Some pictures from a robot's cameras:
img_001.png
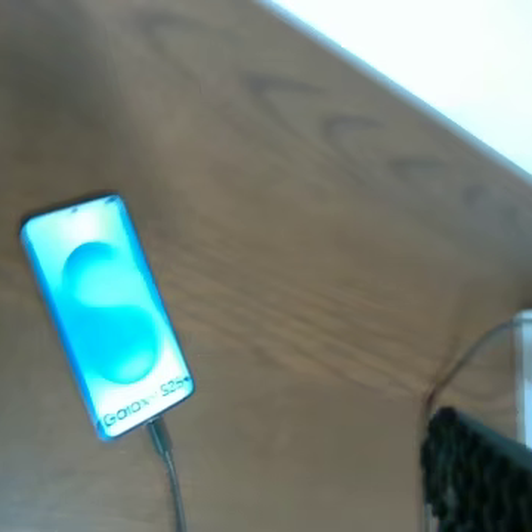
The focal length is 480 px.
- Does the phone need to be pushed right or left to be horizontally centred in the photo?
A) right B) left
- A
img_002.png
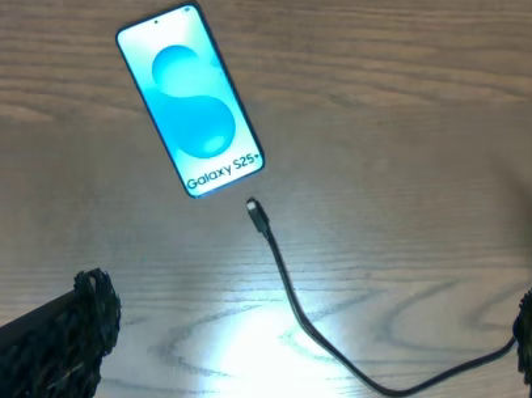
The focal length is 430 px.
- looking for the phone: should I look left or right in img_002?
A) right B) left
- B
